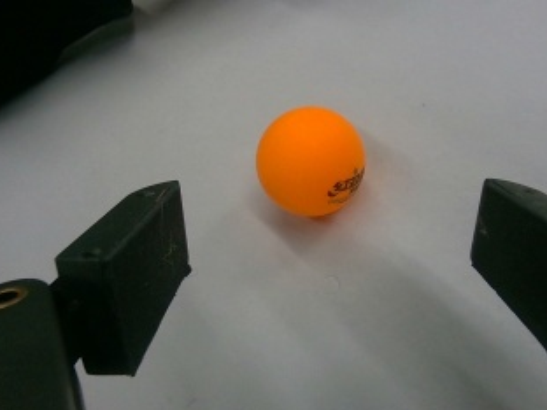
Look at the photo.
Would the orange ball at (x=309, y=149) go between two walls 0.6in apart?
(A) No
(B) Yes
A
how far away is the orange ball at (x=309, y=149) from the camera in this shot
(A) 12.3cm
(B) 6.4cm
A
